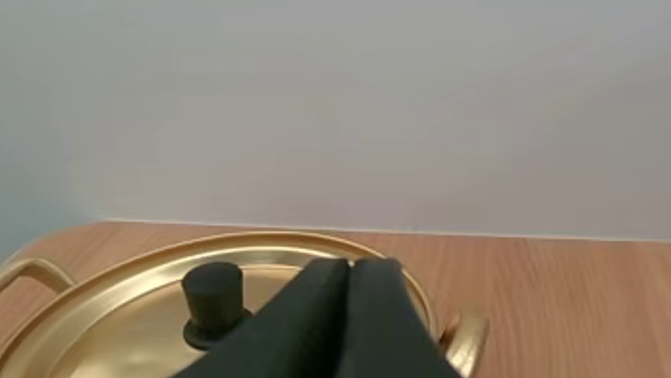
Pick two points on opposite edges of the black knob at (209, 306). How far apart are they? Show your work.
True size ≈ 2.1 cm
Edges: (188, 307), (244, 305)
Size in the image = sqrt((244 - 188)^2 + (307 - 305)^2) = 56 px
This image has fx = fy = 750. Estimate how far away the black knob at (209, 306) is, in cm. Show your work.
Distance = focal length * true size / size in the image = 750 * 2.1 / 56 = 28.1 cm
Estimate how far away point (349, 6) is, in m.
0.47
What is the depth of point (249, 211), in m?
0.54
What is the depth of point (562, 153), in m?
0.49
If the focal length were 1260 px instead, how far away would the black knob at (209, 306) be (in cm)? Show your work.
Distance = focal length * true size / size in the image = 1260 * 2.1 / 56 = 47.2 cm
